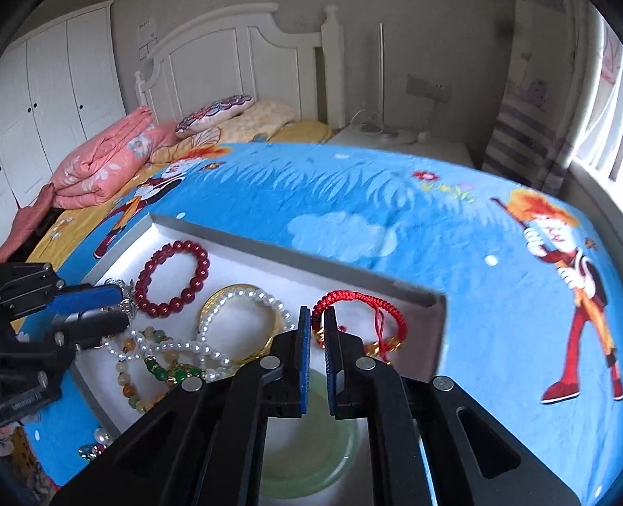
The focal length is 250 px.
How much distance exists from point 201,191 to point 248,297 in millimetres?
216

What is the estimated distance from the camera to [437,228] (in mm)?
224

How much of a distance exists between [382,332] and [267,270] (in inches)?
3.88

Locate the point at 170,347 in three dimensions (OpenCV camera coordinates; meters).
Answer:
(-0.096, 0.064, 0.141)

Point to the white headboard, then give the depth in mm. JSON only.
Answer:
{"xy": [233, 69], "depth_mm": 957}

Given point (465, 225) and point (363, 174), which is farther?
point (363, 174)

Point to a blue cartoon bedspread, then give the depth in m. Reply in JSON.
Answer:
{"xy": [394, 213], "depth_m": 0.245}

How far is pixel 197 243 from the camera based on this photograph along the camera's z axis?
216mm

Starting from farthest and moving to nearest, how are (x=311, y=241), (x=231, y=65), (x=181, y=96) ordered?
(x=181, y=96) > (x=231, y=65) > (x=311, y=241)

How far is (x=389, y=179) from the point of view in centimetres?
29.6

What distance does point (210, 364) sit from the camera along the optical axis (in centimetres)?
13.6

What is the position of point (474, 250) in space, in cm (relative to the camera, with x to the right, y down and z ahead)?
(15.3, -0.2, 19.9)

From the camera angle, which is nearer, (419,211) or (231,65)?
(419,211)

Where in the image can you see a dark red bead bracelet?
(173, 278)

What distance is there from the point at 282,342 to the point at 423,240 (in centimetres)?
17.2

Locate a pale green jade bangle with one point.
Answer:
[309, 463]

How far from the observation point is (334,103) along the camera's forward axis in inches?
36.39

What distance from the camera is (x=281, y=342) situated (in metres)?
0.094

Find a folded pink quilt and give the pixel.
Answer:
(109, 165)

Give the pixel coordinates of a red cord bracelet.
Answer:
(358, 302)

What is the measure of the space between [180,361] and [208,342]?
0.085 feet

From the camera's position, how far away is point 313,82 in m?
0.898

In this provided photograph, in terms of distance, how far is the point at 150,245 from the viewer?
0.776 feet
